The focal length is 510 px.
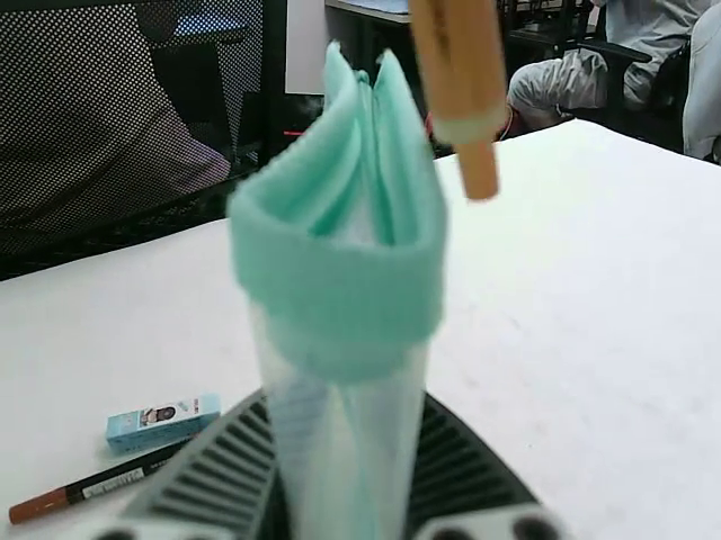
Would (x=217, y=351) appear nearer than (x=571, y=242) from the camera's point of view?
Yes

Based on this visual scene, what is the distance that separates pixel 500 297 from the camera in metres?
0.392

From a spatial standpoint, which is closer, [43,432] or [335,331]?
[335,331]

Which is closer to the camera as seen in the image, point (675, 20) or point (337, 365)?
point (337, 365)

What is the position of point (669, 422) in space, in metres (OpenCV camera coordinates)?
(0.176, 0.087, 0.292)

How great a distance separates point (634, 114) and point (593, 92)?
13.9 centimetres

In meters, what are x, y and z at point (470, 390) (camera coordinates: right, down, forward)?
(0.067, 0.074, 0.315)

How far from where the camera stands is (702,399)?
0.305 m

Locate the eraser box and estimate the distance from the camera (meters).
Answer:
(163,421), 0.284 meters

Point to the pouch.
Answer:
(338, 270)

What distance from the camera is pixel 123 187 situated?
2.199 ft

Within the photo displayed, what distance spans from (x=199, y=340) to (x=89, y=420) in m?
0.083

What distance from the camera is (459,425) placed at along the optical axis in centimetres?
10.4

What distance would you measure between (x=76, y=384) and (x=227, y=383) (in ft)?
0.317

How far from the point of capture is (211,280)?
1.368ft

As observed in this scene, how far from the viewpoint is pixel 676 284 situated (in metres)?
0.403

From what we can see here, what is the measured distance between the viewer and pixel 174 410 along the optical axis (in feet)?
0.955

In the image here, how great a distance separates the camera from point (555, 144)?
650 mm

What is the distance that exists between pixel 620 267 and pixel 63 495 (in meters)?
0.417
